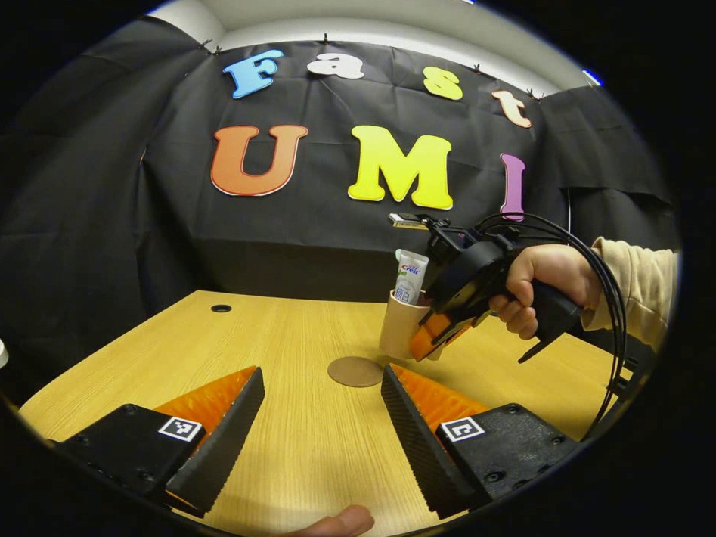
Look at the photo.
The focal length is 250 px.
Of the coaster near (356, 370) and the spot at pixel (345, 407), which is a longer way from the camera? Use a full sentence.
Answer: In this photo, of the coaster near (356, 370) and the spot at pixel (345, 407), the more distant one is the coaster near (356, 370).
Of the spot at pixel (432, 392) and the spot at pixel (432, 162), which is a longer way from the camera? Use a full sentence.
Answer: In this photo, of the spot at pixel (432, 392) and the spot at pixel (432, 162), the more distant one is the spot at pixel (432, 162).
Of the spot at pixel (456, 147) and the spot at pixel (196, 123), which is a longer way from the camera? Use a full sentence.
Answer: In this photo, of the spot at pixel (456, 147) and the spot at pixel (196, 123), the more distant one is the spot at pixel (456, 147).
